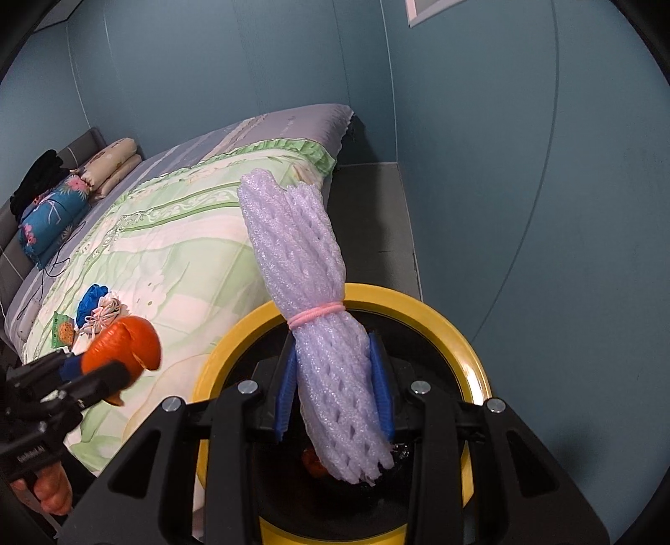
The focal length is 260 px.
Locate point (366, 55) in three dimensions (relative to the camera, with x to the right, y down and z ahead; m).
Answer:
(0.183, -1.266, 1.099)

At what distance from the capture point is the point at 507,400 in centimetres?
21.7

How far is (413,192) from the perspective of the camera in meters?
1.006

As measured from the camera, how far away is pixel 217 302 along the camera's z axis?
0.331 metres

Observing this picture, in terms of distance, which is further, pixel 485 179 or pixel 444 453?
pixel 485 179

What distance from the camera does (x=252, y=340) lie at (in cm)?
25.5

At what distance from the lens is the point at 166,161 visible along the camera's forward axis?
126.4 cm

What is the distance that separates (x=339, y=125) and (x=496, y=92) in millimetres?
1078

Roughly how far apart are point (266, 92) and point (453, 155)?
4.816ft

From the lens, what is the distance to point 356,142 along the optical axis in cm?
155.4

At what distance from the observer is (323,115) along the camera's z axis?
3.597ft

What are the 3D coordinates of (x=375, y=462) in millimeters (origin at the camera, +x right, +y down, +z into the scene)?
(17, 80, 86)

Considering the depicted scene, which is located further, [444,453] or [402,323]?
[402,323]

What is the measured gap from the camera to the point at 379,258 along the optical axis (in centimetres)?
104.6

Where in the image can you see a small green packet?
[63, 331]

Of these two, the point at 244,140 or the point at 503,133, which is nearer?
the point at 503,133

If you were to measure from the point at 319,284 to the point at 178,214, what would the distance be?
593mm

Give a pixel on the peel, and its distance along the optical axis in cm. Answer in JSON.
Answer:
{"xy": [126, 348], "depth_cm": 10.7}

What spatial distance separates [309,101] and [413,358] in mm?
1629
